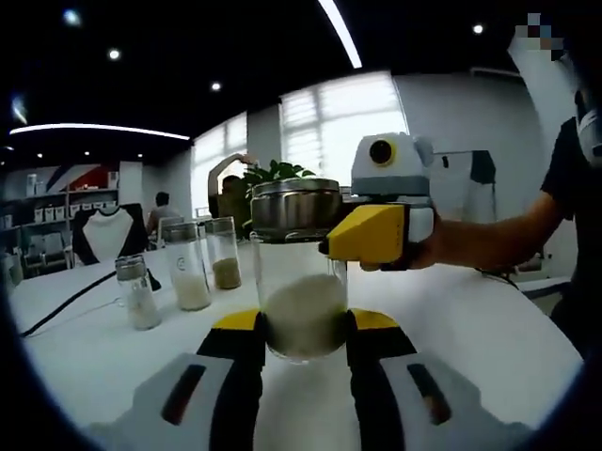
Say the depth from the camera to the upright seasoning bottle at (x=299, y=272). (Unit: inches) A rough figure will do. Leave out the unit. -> 4
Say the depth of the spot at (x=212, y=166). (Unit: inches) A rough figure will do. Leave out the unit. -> 133
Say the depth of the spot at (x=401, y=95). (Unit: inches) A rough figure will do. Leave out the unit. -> 74
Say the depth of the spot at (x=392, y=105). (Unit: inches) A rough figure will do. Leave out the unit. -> 78
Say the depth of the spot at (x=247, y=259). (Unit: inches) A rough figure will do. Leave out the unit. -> 21
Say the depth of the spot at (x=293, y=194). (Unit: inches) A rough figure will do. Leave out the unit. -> 4
